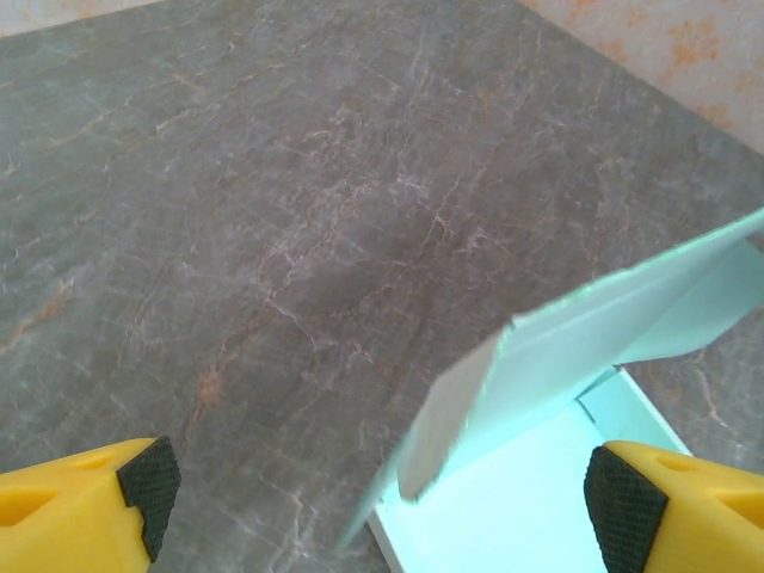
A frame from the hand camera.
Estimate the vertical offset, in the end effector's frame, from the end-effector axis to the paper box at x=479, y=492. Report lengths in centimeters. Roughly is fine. down by 13 cm
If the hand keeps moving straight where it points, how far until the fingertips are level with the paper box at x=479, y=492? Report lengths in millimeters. approx. 105 mm
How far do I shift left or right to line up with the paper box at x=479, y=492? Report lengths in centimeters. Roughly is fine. right by 5 cm
